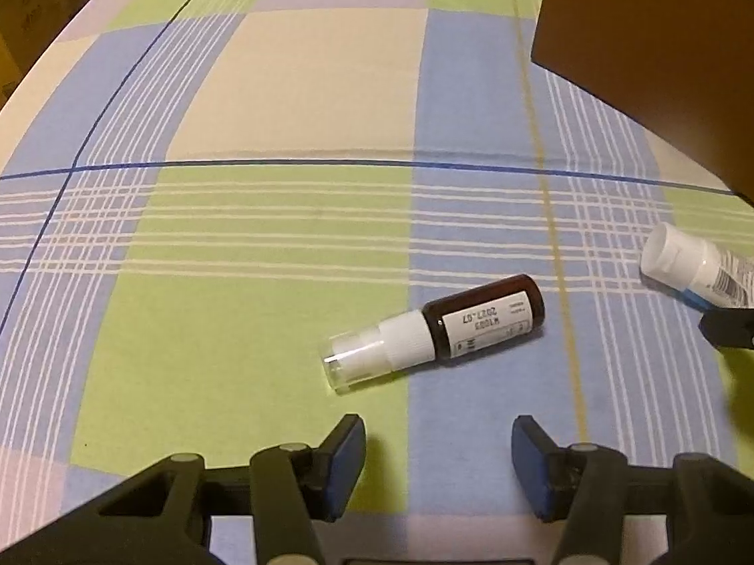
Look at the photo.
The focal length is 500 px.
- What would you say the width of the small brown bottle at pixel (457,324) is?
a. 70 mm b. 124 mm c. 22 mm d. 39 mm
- c. 22 mm
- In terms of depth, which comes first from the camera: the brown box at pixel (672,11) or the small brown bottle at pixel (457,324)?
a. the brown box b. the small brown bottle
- b. the small brown bottle
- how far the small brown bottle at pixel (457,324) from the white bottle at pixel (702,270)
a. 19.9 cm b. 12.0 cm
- b. 12.0 cm
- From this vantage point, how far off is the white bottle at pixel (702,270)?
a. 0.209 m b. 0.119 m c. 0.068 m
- a. 0.209 m
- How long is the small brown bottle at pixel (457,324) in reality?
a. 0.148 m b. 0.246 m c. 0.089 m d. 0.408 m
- c. 0.089 m
